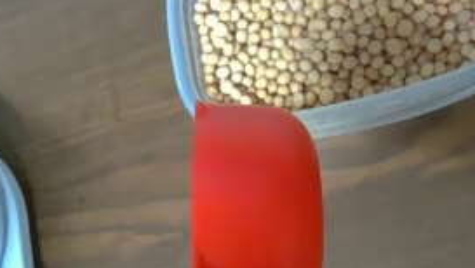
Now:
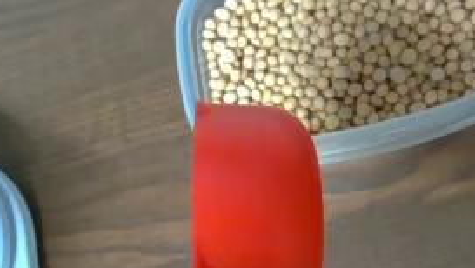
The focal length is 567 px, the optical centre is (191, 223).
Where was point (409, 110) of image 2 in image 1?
[405, 83]
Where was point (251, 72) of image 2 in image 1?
[244, 46]
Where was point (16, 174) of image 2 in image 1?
[7, 155]
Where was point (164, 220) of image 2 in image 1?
[158, 199]
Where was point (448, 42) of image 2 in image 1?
[444, 13]
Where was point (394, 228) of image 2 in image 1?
[389, 204]
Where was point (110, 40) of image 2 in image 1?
[101, 17]
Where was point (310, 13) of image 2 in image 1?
out of view
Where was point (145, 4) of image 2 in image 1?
out of view
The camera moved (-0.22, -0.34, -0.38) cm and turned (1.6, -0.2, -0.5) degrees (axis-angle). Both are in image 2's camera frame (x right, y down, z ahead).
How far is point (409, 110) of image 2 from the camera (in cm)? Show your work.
In image 1: (405, 83)
Lens distortion: small
Without the rotation = (405, 83) rotated by (-1.6, 0.2, 0.5) degrees = (407, 101)
Shift in y = 101 - 110 = -9 px, too small to triangulate
Depth by eye ≈ 26.4 cm
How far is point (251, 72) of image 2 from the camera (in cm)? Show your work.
In image 1: (244, 46)
Lens distortion: small
Without the rotation = (244, 46) rotated by (-1.6, 0.2, 0.5) degrees = (247, 64)
Shift in y = 64 - 72 = -8 px, too small to triangulate
Depth by eye ≈ 29.8 cm
